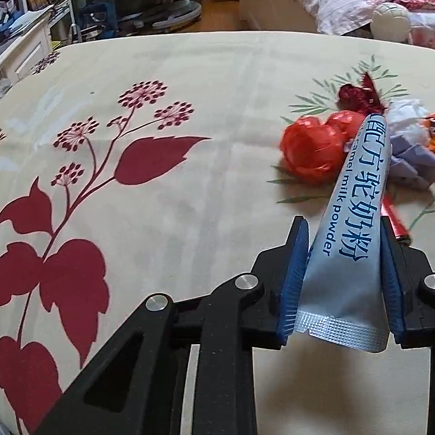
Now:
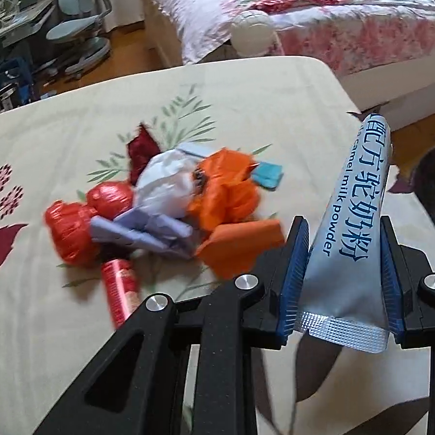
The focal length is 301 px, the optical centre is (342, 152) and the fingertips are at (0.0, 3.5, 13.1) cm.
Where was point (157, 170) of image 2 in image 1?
[410, 111]
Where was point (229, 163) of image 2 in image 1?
out of view
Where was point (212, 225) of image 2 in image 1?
out of view
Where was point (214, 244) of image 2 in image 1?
out of view
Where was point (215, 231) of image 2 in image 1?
out of view
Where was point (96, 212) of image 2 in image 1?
[345, 133]
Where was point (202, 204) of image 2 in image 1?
out of view
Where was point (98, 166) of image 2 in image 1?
[300, 101]
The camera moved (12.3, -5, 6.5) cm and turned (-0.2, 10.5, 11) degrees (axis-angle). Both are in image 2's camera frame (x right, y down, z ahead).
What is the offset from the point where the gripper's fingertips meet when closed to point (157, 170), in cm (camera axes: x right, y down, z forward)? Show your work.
Match in image 1: (410, 111)
Lens distortion: too large to triangulate
Depth ≈ 16.8 cm
Right of the camera ≈ -12.0 cm
Down from the camera ≈ 1.2 cm
From the fingertips = (right, down, depth) - fingertips = (-12.0, 1.2, 16.8) - (0.0, 3.5, 13.1) = (-12.0, -2.3, 3.7) cm
If I closed now, would that point be between the fingertips? no
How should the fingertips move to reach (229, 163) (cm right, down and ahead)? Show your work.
Match in image 1: out of view, so can't triangulate
Depth ≈ 18.9 cm
Right of the camera ≈ -7.5 cm
Down from the camera ≈ 0.7 cm
From the fingertips = (right, down, depth) - fingertips = (-7.5, 0.7, 18.9) - (0.0, 3.5, 13.1) = (-7.5, -2.8, 5.8) cm
If I closed now, would that point be between the fingertips? no
